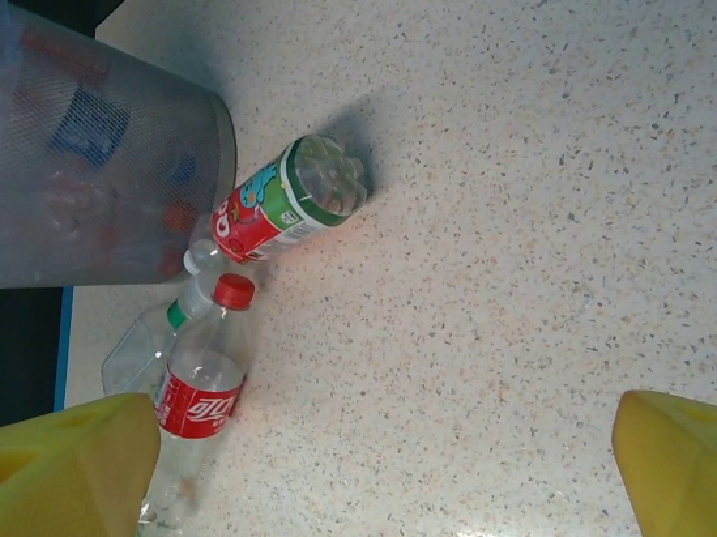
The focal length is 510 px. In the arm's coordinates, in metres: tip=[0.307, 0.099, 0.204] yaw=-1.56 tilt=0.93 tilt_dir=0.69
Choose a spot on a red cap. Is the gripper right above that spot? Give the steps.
Red cap: at (234, 292)
Going straight down, the gripper lands at: (652, 367)
Offset right in the picture ≈ -0.279 m
Offset up in the picture ≈ 0.050 m
Picture right, in the arm's axes = (cos(yaw), sin(yaw)) = (cos(-1.56), sin(-1.56)) = (0.011, -1.000)
Picture up, in the arm's axes = (-sin(yaw), cos(yaw)) = (1.000, 0.011)
Move = offset right * picture right + offset up * picture up = -0.279 * (0.011, -1.000) + 0.050 * (1.000, 0.011) = (0.047, 0.280) m
New position = tip + move = (0.307, 0.099) + (0.047, 0.280) = (0.354, 0.379) m
Length of the move = sqrt(0.047^2 + 0.280^2) = 0.284 m
Lined up (within 0.02 m)? 0.284 >= 0.02, so no
